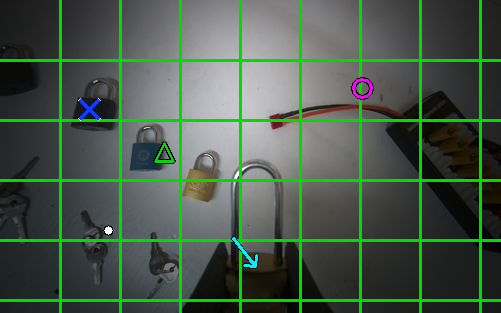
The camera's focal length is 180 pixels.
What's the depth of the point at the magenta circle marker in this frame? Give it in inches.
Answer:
8.0 inches
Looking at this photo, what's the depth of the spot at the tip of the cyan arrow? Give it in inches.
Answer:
3.1 inches
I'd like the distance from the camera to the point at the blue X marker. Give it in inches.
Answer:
6.6 inches
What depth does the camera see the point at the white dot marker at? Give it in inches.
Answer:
6.2 inches
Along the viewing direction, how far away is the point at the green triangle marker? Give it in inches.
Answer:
6.9 inches
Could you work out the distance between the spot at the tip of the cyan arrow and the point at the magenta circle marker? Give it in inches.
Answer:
8.3 inches
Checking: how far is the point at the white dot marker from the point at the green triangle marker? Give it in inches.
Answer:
3.1 inches
